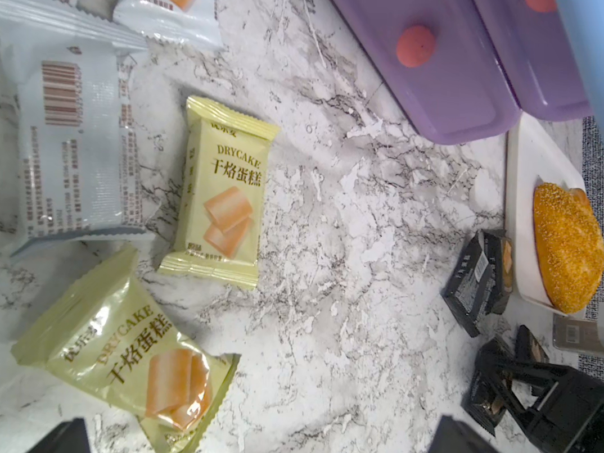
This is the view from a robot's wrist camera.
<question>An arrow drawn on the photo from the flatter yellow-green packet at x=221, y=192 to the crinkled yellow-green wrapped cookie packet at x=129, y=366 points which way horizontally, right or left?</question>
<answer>Left.</answer>
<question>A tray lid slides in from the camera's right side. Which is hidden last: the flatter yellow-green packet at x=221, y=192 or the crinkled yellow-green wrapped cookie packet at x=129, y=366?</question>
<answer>The crinkled yellow-green wrapped cookie packet.</answer>
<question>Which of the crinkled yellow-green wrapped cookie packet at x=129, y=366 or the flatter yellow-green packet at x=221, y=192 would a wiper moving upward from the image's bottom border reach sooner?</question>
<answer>The crinkled yellow-green wrapped cookie packet.</answer>
